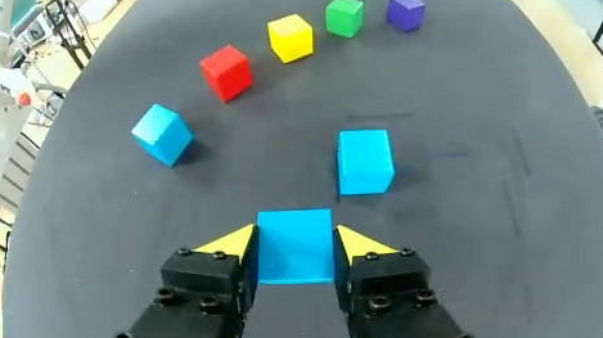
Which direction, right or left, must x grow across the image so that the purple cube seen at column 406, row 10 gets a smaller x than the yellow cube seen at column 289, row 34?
left
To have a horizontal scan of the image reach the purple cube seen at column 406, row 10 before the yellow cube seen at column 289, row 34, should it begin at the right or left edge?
right
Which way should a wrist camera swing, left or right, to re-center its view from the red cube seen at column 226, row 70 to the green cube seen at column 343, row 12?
right
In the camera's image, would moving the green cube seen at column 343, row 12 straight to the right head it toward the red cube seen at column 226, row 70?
no
